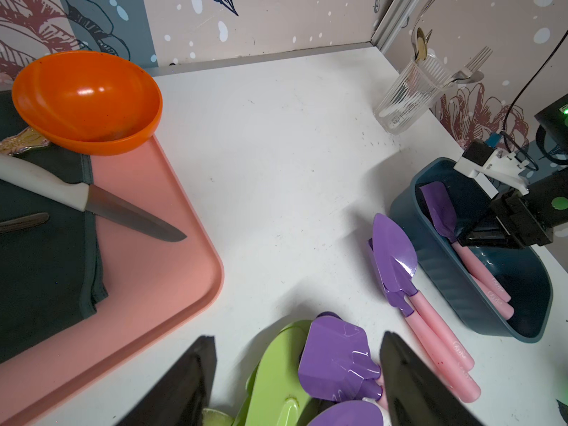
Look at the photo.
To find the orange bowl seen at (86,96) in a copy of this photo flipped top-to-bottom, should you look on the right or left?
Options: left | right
left
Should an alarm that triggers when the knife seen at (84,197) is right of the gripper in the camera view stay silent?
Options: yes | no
yes
